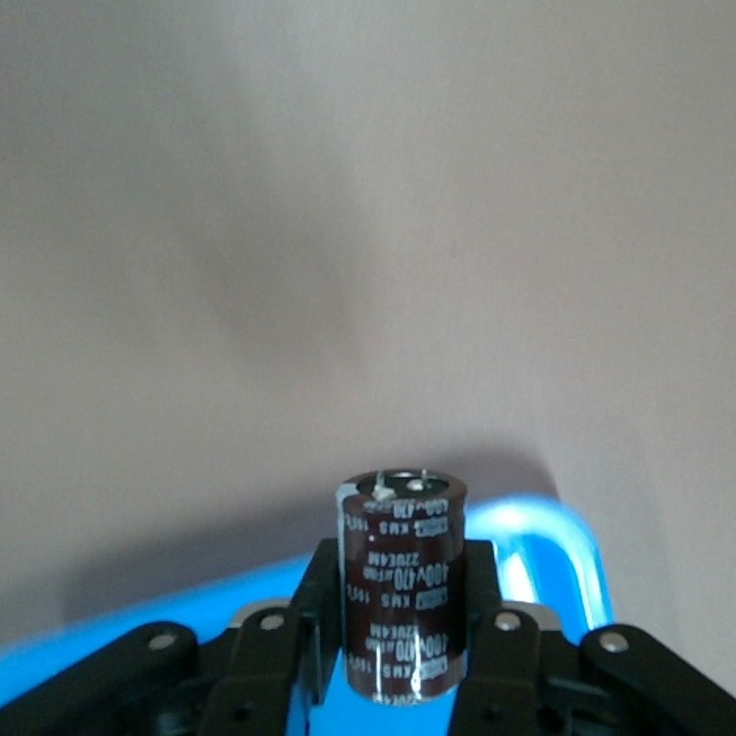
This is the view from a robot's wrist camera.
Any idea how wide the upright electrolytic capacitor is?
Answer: About 2.7 cm
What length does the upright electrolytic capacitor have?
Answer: About 5.0 cm
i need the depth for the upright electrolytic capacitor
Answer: About 12.5 cm
